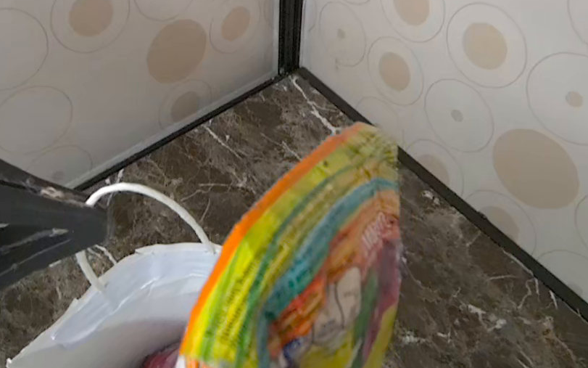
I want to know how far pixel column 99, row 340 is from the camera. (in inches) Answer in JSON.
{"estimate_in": 13.7}
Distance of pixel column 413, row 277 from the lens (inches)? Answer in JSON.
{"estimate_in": 25.3}
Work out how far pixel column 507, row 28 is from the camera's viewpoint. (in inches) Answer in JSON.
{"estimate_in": 21.8}
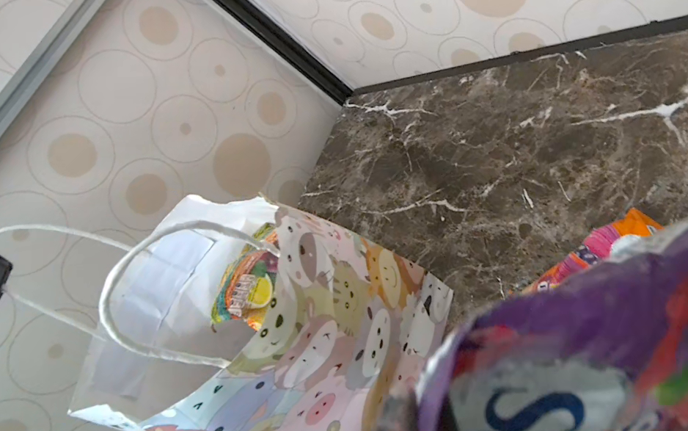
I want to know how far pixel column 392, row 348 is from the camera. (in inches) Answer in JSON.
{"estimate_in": 17.4}
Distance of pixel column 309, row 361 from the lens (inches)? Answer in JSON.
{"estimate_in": 14.2}
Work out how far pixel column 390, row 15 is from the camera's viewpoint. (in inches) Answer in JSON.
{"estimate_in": 28.3}
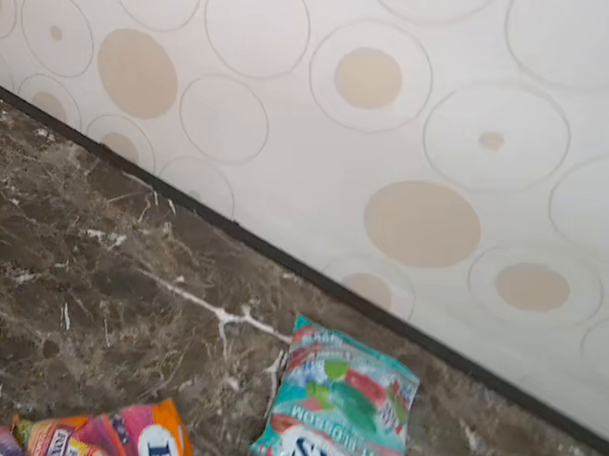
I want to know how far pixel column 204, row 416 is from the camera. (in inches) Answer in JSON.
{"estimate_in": 19.2}
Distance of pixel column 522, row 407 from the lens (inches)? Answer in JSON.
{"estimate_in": 25.8}
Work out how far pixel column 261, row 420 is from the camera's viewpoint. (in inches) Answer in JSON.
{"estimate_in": 20.1}
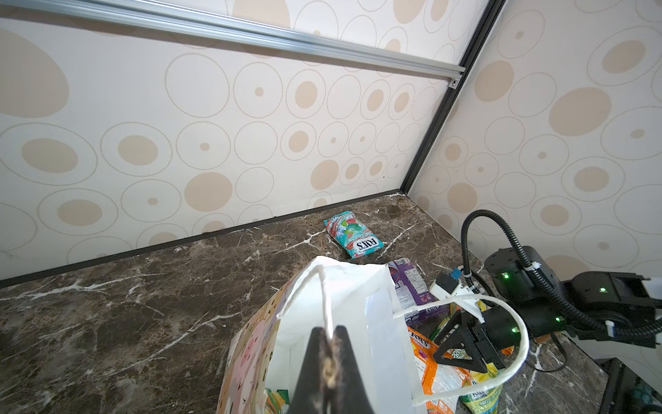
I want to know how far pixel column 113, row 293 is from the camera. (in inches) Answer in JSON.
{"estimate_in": 17.1}
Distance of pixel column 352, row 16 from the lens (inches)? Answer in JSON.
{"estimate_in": 19.0}
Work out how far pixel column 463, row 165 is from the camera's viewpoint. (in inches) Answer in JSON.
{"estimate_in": 32.1}
